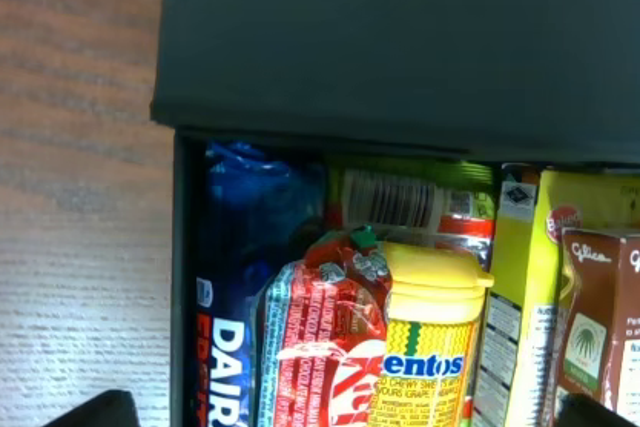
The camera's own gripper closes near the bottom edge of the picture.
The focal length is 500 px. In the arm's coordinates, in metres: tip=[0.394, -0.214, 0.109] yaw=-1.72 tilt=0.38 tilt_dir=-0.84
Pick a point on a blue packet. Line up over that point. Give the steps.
Blue packet: at (261, 223)
Spot straight below the gripper: (306, 355)
Offset right in the image: about -0.007 m
Offset up in the image: about 0.029 m
Image right, in the arm's axes = (cos(yaw), sin(yaw)) = (cos(-1.72), sin(-1.72)) = (-0.149, -0.989)
Image up, in the arm's axes = (-sin(yaw), cos(yaw)) = (0.989, -0.149)
Move = offset right * image right + offset up * image up = -0.007 * (-0.149, -0.989) + 0.029 * (0.989, -0.149) = (0.030, 0.003) m
New position = tip + move = (0.394, -0.214) + (0.030, 0.003) = (0.424, -0.211) m
Distance to move = sqrt(0.030^2 + 0.003^2) = 0.030 m
Already lined up (within 0.02 m)? 0.030 >= 0.02, so no
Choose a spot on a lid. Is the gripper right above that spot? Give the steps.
Lid: at (560, 63)
Spot straight below the gripper: (306, 355)
Offset right in the image: about 0.077 m
Offset up in the image: about 0.077 m
Image right, in the arm's axes = (cos(yaw), sin(yaw)) = (cos(-1.72), sin(-1.72)) = (-0.149, -0.989)
Image up, in the arm's axes = (-sin(yaw), cos(yaw)) = (0.989, -0.149)
Move = offset right * image right + offset up * image up = 0.077 * (-0.149, -0.989) + 0.077 * (0.989, -0.149) = (0.065, -0.088) m
New position = tip + move = (0.394, -0.214) + (0.065, -0.088) = (0.459, -0.302) m
Distance to move = sqrt(0.065^2 + (-0.088)^2) = 0.109 m
Lined up (within 0.02 m)? 0.109 >= 0.02, so no
